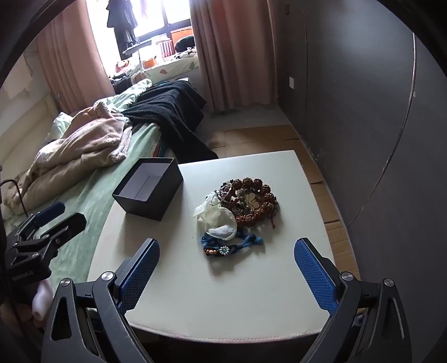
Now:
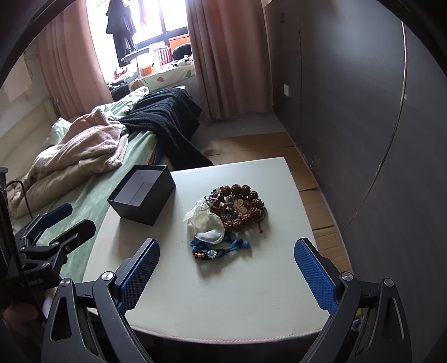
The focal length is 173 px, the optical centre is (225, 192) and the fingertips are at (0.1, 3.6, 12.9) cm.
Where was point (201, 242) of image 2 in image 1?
[213, 238]
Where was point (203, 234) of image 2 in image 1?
[214, 230]
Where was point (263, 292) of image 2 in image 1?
[277, 290]
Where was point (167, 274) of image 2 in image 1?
[176, 272]
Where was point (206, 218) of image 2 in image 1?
[218, 213]
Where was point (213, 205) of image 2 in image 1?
[225, 199]
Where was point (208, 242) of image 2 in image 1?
[220, 238]
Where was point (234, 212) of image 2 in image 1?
[246, 206]
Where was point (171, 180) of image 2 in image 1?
[178, 173]
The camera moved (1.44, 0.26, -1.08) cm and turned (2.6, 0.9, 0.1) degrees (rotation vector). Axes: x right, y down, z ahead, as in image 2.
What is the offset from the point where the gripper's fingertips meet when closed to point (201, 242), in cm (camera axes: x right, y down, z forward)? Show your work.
Same point in image 1: (213, 238)
Lens distortion: small
With the camera's turn undone = (213, 238) rotated by (-2.6, -0.9, -0.1) degrees = (210, 247)
Disparity in x = 210 - 201 = 9 px, too small to triangulate
Depth ~ 25.8 cm
Right of the camera ~ -3.7 cm
Down from the camera ~ 7.7 cm
Offset = (right, down, depth) - fingertips = (-3.7, 7.7, 25.8) - (0.1, 3.6, 12.9) = (-3.8, 4.1, 12.9) cm
Between the fingers? no
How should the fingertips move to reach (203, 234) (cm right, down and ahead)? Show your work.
Same point in image 1: (214, 230)
Lens distortion: small
With the camera's turn undone = (214, 230) rotated by (-2.6, -0.9, -0.1) degrees = (211, 238)
Disparity in x = 211 - 203 = 8 px, too small to triangulate
Depth ~ 26.2 cm
Right of the camera ~ -3.5 cm
Down from the camera ~ 6.6 cm
Offset = (right, down, depth) - fingertips = (-3.5, 6.6, 26.2) - (0.1, 3.6, 12.9) = (-3.6, 3.0, 13.3) cm
Between the fingers? no
